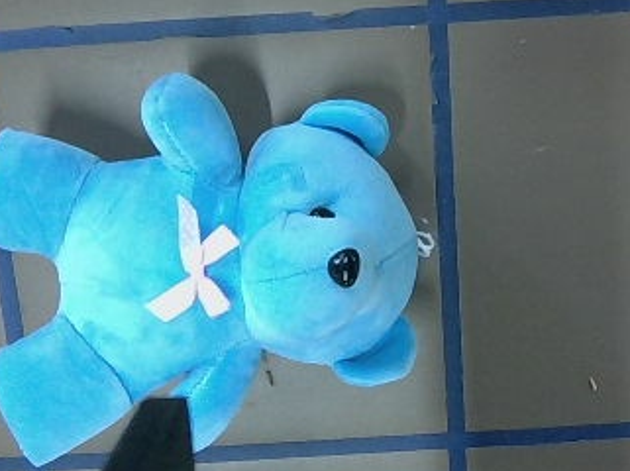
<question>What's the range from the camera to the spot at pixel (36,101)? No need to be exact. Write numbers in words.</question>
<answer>Forty-eight centimetres</answer>
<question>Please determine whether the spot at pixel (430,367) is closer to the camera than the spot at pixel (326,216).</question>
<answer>Nope</answer>
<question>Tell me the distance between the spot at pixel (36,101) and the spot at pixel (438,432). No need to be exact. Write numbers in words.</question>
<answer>Twenty-eight centimetres</answer>
